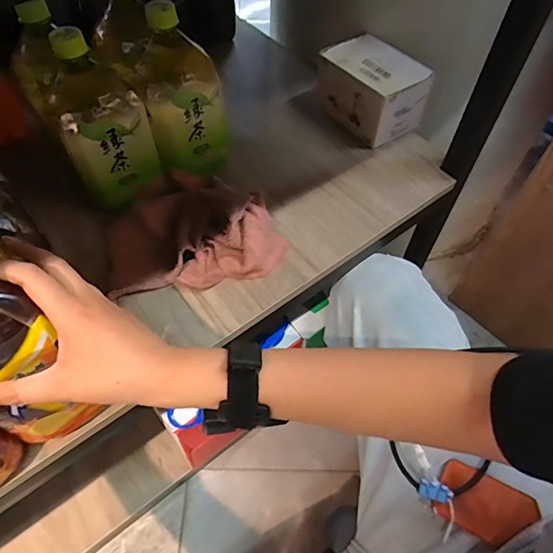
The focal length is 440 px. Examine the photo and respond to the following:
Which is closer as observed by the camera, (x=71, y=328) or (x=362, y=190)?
(x=71, y=328)

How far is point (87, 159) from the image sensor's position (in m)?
0.472

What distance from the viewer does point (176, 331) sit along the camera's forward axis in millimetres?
458

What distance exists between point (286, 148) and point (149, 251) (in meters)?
0.266

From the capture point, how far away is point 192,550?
2.313 feet

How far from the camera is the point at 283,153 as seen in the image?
2.101 feet

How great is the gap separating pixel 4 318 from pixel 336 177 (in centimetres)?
43.7

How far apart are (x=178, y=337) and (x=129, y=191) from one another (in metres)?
0.201

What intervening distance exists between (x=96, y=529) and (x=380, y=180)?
2.177 ft

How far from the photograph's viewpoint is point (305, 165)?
62.1 centimetres

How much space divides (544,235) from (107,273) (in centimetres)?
66.1

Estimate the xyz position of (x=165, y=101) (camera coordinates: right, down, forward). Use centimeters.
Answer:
(-12.0, -19.0, 47.3)

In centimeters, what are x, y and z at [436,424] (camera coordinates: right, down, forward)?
(10.7, 10.0, 29.3)

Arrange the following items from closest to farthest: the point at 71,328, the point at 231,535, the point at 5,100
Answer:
1. the point at 71,328
2. the point at 5,100
3. the point at 231,535

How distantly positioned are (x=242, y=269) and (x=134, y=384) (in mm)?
218

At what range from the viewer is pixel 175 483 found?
711 mm

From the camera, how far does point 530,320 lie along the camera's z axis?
0.819m

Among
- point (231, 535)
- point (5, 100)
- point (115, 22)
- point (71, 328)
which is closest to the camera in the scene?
point (71, 328)

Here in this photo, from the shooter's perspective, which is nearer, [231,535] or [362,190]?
[362,190]

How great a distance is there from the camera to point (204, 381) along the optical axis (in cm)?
29.5

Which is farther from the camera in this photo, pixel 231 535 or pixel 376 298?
pixel 231 535

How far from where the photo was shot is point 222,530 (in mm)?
725

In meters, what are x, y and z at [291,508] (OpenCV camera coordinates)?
(0.026, 0.398, 0.746)
